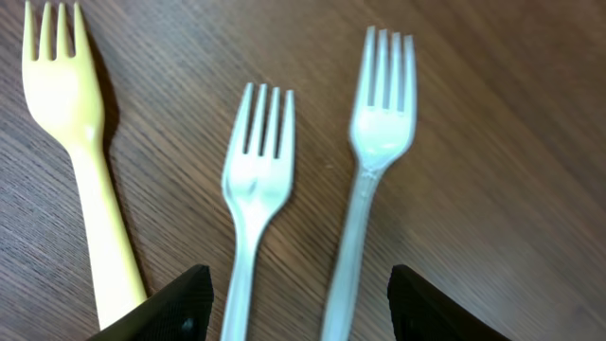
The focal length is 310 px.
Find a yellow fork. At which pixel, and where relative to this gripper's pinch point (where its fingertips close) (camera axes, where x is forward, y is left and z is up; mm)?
[80,161], offset (28, 89, 38)

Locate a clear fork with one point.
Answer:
[374, 161]

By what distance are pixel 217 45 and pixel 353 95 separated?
0.210ft

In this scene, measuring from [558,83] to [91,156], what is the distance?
0.224 metres

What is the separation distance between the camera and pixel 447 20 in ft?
0.475

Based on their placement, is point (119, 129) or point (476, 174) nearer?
point (119, 129)

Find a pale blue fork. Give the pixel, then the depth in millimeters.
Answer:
[254, 190], 126 millimeters

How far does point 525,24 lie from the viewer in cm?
15.1

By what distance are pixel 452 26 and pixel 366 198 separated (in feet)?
0.301

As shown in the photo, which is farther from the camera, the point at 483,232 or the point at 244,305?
the point at 483,232

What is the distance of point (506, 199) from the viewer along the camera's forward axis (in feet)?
0.528

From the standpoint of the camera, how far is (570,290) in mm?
174

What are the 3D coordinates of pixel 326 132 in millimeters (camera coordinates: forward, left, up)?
(142, -10, 18)

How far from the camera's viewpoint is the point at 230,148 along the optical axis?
125 mm

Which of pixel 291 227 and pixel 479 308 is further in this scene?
pixel 479 308

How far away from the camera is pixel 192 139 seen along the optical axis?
0.134 metres

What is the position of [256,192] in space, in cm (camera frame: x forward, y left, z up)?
(12.7, 2.0, -0.9)

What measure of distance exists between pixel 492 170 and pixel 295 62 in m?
0.114

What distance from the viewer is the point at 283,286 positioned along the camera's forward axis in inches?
5.85

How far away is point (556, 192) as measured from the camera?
0.165 m
